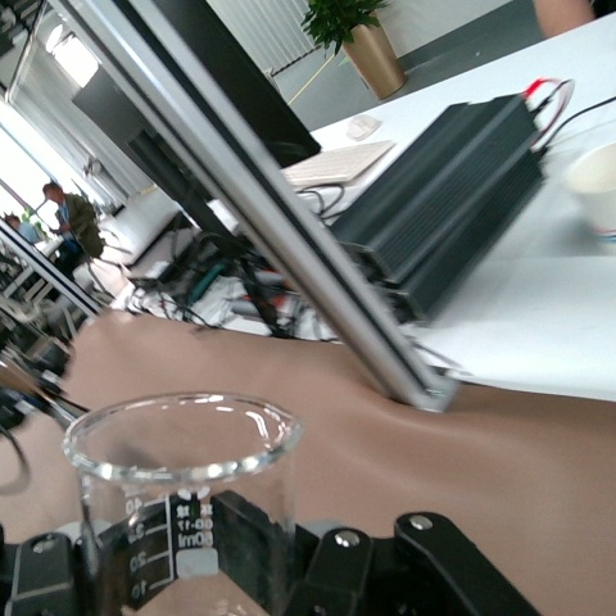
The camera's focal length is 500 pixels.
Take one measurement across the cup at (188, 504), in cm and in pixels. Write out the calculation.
Actual span ≈ 4.6 cm
Edge pixels: (82, 504), (293, 504)
Apparent span = 293 - 82 = 211 px
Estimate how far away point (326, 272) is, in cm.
39.0
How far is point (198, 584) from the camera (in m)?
0.098
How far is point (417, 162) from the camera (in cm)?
57.1
